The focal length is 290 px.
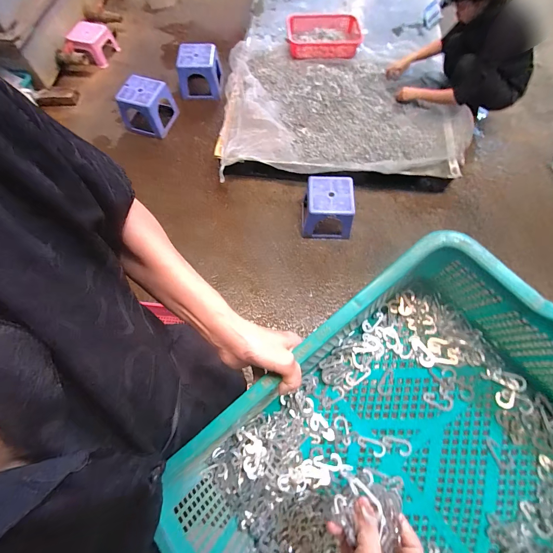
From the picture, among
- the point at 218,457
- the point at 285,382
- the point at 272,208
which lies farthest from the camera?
the point at 272,208

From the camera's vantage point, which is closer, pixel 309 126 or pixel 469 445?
pixel 469 445

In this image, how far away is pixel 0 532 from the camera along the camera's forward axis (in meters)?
0.139

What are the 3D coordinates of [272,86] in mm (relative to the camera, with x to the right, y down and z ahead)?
(-24, -1159, 1783)

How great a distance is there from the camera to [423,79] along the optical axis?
191.7cm

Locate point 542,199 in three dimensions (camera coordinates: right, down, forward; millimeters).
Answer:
(1554, -448, 1708)

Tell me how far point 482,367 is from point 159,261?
1.399 feet

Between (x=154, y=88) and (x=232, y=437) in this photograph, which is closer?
(x=232, y=437)

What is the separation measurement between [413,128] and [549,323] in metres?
1.720

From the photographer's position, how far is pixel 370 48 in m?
2.033

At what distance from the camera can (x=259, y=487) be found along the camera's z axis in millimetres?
384

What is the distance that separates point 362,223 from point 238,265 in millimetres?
734

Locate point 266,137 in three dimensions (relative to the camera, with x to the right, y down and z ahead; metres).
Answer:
(-0.053, -0.764, 1.606)

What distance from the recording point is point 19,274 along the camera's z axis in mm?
141

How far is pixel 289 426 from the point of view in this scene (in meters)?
0.419

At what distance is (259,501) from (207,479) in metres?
0.078

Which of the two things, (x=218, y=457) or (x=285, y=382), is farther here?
(x=218, y=457)

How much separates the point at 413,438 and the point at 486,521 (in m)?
0.111

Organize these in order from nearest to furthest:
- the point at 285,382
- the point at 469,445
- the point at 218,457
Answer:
the point at 285,382
the point at 469,445
the point at 218,457

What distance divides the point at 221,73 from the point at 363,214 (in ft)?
4.327

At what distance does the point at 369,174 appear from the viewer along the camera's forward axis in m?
1.576

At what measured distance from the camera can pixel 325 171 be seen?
159.3cm

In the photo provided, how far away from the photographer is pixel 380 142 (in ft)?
5.428
